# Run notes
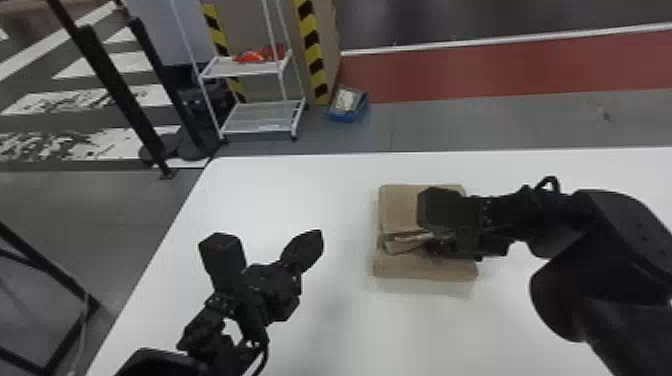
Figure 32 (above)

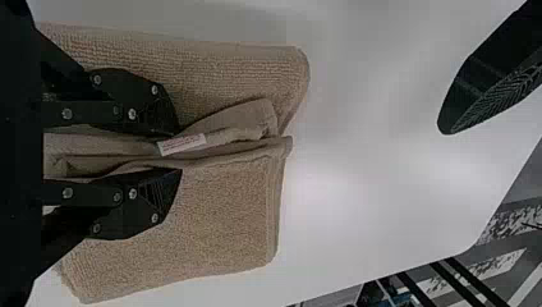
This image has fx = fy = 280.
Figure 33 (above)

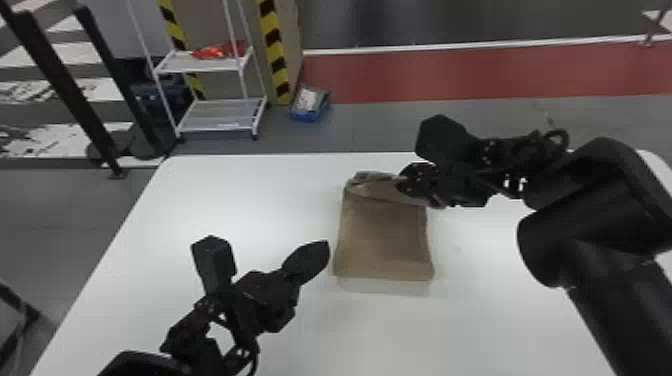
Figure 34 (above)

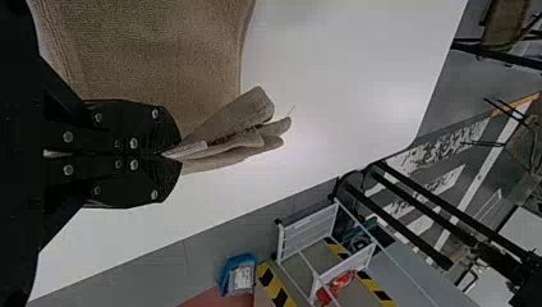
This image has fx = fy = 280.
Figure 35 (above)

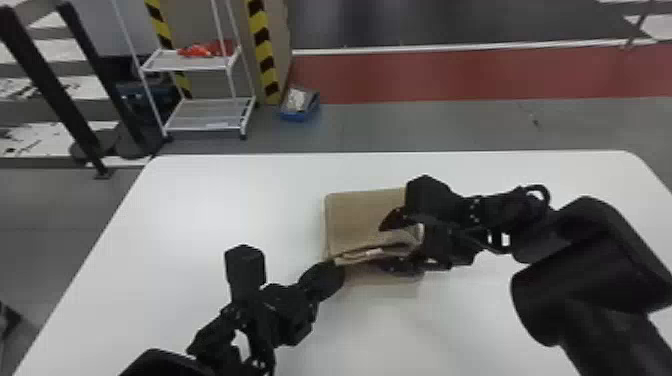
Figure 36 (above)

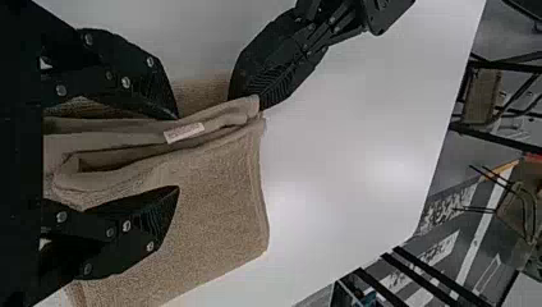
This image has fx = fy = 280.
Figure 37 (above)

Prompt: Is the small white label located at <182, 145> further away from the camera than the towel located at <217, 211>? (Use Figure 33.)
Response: no

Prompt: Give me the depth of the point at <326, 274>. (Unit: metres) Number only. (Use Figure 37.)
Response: 0.498

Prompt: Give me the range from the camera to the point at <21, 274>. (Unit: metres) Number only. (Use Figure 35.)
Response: 0.118

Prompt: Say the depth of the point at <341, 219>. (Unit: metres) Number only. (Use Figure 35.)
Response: 2.474

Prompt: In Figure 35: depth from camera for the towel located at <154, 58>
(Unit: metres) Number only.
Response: 0.273

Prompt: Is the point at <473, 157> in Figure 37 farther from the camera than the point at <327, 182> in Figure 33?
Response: yes

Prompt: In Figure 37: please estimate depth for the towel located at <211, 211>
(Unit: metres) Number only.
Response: 0.288

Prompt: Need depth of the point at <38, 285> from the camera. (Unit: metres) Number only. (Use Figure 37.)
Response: 0.116

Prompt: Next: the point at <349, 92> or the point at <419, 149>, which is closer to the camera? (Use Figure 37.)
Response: point at <349, 92>

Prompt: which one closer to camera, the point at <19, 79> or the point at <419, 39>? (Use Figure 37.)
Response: point at <19, 79>

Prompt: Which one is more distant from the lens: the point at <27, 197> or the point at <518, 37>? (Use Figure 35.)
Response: point at <518, 37>

